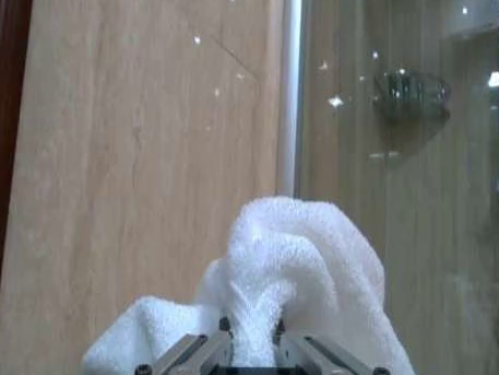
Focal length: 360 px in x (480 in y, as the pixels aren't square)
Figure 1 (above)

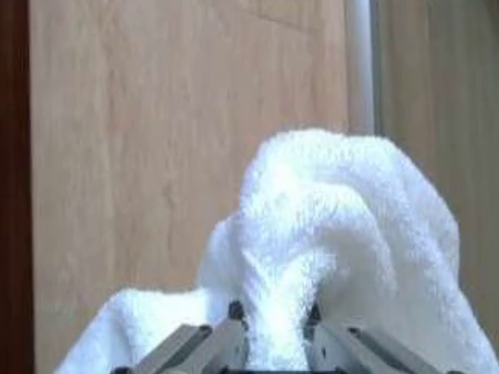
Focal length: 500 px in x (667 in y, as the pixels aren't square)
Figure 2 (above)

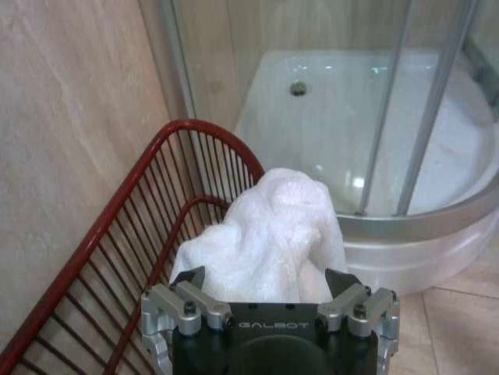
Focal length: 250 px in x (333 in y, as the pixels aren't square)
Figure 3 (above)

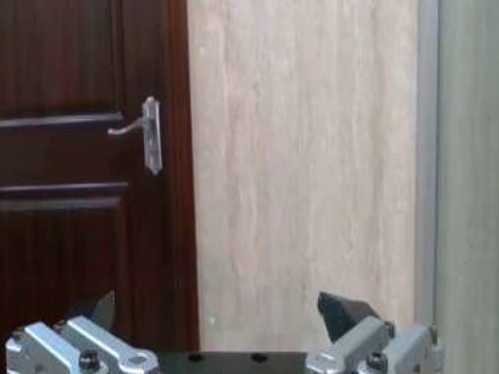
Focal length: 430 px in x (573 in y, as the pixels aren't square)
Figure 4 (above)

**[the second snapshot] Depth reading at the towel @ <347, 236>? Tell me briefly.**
Roughly 19.7 centimeters from the viewpoint.

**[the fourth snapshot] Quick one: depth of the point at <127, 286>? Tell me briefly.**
117.7 centimeters or so.

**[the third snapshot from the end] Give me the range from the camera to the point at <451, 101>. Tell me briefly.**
About 70.9 centimeters from the camera.

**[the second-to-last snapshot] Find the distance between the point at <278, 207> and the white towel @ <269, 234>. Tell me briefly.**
About 2.1 centimeters, straight-line.

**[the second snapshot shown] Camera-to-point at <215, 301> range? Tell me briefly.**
Approximately 20.6 centimeters.

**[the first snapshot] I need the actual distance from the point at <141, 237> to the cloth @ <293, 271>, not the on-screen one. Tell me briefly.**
33.3 centimeters

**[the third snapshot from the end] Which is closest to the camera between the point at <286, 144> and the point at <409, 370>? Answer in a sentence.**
It looks like the point at <409, 370> is nearer.

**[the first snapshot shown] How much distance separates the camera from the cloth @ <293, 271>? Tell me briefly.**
19.8 centimeters from the camera.

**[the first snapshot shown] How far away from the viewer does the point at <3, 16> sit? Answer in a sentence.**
That's 34.0 centimeters.

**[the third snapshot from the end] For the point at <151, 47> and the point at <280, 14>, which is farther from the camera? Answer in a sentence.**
My answer is the point at <280, 14>.

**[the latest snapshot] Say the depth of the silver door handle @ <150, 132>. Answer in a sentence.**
It's roughly 110.4 centimeters from the lens.

